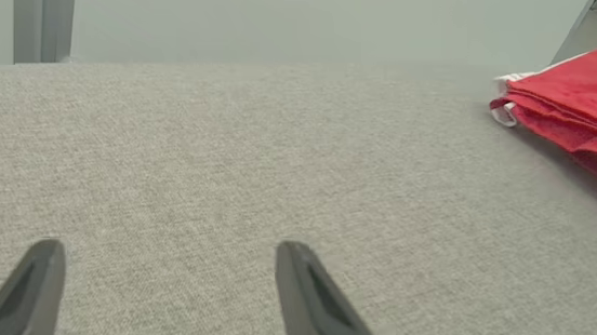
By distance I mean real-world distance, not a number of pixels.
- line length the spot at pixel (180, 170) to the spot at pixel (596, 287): 19.9 centimetres
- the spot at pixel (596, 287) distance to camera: 27.8 centimetres
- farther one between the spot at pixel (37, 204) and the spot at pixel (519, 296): the spot at pixel (519, 296)
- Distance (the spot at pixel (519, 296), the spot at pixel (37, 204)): 20.4 centimetres
